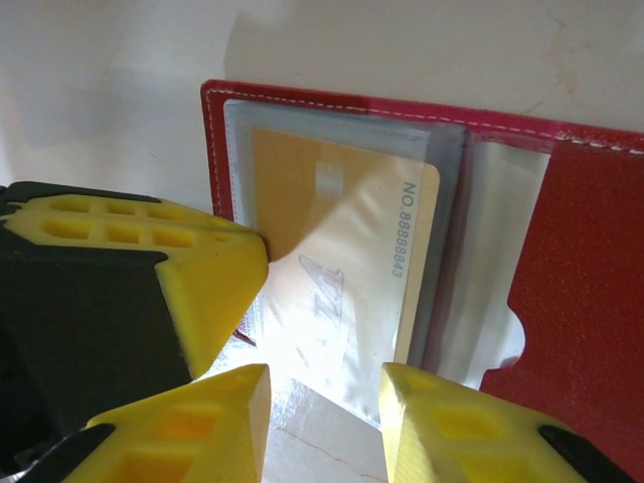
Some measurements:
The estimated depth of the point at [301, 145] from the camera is 100 millimeters.
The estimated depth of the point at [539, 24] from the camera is 72 millimeters.
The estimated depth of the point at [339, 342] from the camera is 121 millimeters.
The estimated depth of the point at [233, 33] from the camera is 114 millimeters.
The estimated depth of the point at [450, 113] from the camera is 87 millimeters.
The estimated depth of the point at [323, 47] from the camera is 100 millimeters.
